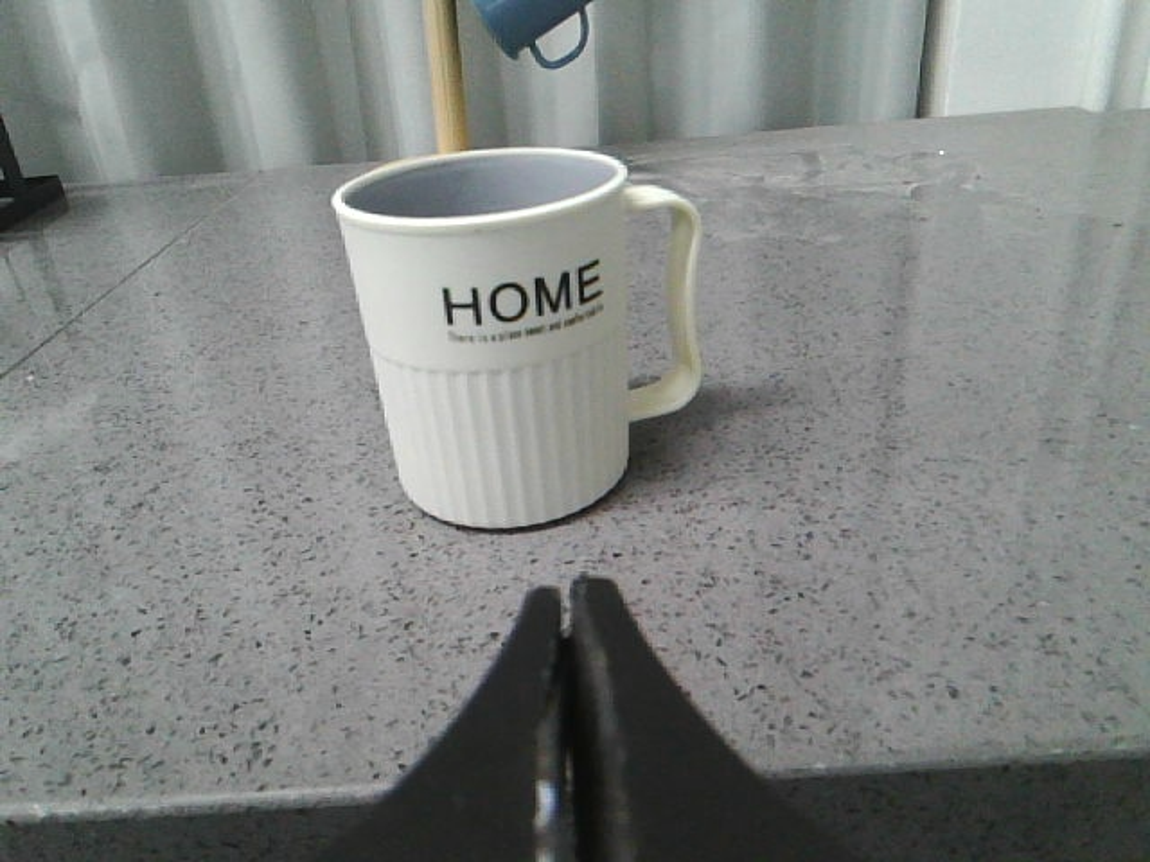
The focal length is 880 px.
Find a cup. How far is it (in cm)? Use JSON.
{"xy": [505, 331], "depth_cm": 23.4}
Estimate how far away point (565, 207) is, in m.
0.224
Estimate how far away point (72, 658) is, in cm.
23.1
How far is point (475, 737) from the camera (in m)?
0.078
